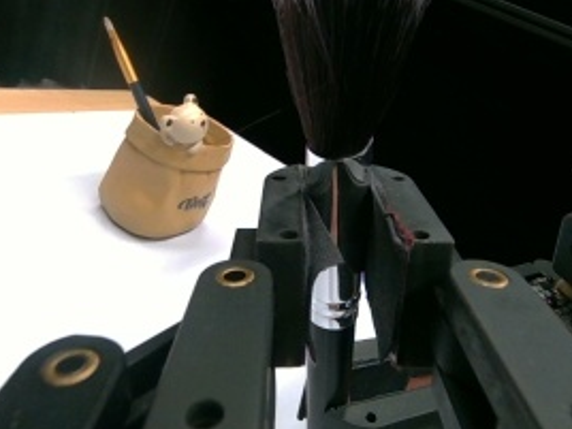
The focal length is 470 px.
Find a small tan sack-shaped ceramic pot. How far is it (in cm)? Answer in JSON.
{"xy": [161, 178], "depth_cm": 31.0}
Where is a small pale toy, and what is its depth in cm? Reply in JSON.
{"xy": [186, 124], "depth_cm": 29.1}
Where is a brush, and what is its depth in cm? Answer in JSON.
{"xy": [146, 109], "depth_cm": 31.8}
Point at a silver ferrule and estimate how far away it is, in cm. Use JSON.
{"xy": [334, 306], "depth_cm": 9.2}
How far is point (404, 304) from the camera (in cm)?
7.9
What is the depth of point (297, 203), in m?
0.09
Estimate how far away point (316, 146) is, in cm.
8.8
